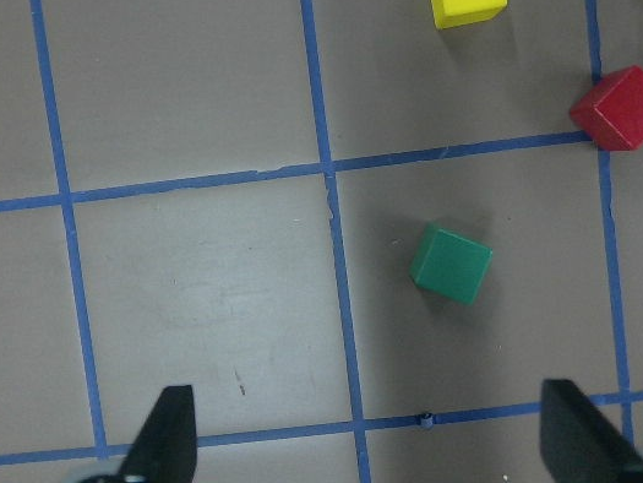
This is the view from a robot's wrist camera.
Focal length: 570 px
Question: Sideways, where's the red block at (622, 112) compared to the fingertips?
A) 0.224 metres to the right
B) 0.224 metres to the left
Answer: A

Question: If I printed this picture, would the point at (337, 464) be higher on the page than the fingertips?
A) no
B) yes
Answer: A

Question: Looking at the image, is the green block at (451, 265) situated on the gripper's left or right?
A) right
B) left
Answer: A

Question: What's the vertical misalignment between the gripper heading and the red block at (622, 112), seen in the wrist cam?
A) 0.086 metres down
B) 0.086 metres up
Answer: B

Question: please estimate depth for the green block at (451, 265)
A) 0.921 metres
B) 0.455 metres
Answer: B

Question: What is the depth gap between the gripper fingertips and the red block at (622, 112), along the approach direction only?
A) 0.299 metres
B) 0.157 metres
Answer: A

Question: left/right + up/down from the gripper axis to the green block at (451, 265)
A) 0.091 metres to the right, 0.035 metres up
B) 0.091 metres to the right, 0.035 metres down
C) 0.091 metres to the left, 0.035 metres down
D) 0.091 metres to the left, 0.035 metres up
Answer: B

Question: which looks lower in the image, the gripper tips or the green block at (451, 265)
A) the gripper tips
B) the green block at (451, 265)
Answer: A

